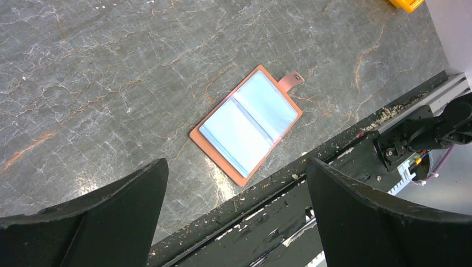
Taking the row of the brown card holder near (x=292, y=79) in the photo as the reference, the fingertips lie below it.
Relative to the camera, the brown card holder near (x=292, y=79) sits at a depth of 36.8 cm.
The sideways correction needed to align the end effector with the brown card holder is 8.3 cm to the right.
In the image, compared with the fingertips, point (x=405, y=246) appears lower.
